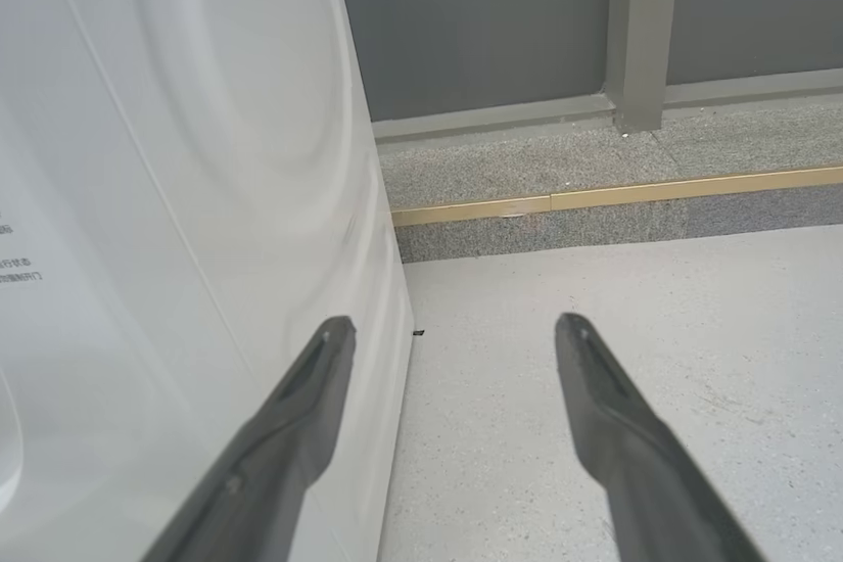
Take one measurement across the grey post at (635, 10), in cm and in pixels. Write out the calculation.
True size ≈ 10.8 cm
Edges: (609, 9), (672, 12)
Size in the image = sqrt((672 - 609)^2 + (12 - 9)^2) = 63 px
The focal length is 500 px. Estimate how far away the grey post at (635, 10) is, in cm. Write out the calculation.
Distance = focal length * true size / size in the image = 500 * 10.8 / 63 = 85.7 cm
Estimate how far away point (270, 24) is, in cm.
33.8
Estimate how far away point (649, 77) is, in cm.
94.0
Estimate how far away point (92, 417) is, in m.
0.232
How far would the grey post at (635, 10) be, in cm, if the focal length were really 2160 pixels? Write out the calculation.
Distance = focal length * true size / size in the image = 2160 * 10.8 / 63 = 370.3 cm
